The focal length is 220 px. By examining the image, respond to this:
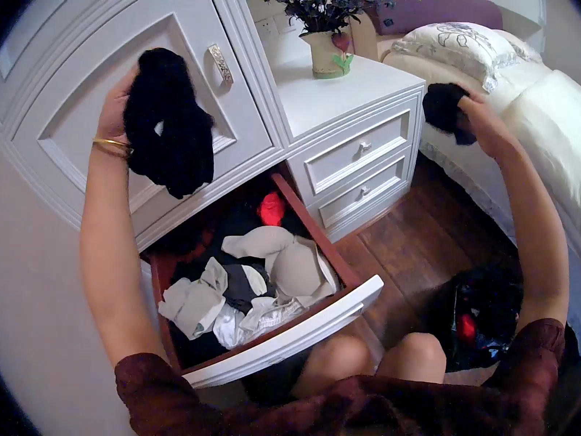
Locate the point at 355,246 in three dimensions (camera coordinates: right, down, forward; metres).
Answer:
(0.254, 0.113, 0.855)

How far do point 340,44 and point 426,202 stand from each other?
2.534 feet

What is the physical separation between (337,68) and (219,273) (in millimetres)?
638

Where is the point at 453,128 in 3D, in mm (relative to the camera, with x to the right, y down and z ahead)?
(275, -151, 280)

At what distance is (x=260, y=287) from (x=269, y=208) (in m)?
0.196

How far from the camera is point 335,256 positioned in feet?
1.333

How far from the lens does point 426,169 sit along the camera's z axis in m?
1.031

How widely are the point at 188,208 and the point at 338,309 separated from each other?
36.0cm

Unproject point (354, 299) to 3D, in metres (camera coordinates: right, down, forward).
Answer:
(0.092, 0.118, 0.300)

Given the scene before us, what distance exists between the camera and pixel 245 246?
1.480 ft

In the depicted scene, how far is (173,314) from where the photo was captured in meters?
0.384

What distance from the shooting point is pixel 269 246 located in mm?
459

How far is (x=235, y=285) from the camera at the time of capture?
423mm

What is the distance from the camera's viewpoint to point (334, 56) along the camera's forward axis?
1.714ft

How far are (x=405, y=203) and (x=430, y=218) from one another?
0.147 metres

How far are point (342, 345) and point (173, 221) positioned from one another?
17.26 inches

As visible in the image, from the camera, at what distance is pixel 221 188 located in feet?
1.521

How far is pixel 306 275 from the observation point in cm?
41.9
